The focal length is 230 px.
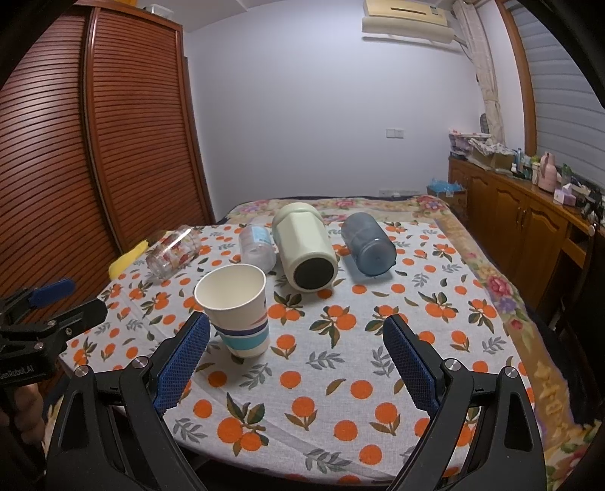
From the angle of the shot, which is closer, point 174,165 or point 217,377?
point 217,377

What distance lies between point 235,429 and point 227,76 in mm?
2555

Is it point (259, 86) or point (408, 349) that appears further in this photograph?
point (259, 86)

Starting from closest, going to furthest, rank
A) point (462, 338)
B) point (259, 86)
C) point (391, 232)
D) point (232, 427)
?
point (232, 427), point (462, 338), point (391, 232), point (259, 86)

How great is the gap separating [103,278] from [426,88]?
273.0cm

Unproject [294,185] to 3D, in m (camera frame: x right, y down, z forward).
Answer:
(-0.018, -0.651, 2.272)

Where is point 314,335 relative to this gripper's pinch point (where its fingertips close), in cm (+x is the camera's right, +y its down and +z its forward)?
(2.0, 6.0, 12.1)

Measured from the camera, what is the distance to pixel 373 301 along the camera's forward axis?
11.31 inches

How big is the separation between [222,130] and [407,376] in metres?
2.491

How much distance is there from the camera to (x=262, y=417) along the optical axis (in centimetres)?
16.7

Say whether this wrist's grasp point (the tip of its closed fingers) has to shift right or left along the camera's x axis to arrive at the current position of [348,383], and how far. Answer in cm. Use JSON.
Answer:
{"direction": "right", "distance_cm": 4.9}

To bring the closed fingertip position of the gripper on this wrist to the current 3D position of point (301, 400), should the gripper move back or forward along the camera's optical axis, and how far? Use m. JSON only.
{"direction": "forward", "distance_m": 0.052}

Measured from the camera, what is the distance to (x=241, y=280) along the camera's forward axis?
0.790ft

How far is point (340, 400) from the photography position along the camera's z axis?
176 millimetres

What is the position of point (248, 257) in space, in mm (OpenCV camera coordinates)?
(-72, 11, 350)

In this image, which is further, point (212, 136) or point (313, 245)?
point (212, 136)

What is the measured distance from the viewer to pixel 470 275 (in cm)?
29.5

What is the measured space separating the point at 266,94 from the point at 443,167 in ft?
6.176

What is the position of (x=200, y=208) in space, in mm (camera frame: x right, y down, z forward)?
(-605, -264, 1366)

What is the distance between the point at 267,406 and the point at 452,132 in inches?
99.17

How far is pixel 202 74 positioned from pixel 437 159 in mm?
2545

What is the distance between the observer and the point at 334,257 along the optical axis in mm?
292

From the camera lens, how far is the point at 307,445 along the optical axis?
0.459 ft

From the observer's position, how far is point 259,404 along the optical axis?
17.9cm

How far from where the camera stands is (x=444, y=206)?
3.888 ft

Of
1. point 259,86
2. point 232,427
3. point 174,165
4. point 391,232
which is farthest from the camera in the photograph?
point 259,86

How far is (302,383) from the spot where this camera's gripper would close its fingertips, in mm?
114
